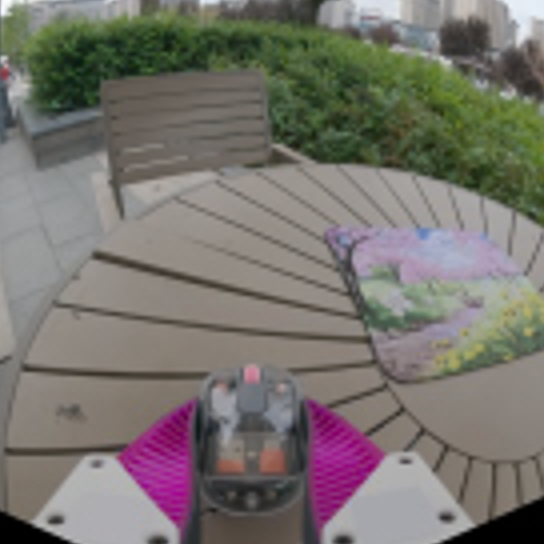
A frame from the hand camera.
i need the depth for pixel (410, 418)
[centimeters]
22.6 cm.
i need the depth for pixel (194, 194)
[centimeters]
45.9 cm.
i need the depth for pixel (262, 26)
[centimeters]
331.7 cm.
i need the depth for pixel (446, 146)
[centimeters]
171.3 cm.
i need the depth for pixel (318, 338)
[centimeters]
28.4 cm.
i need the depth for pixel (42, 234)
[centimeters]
169.7 cm.
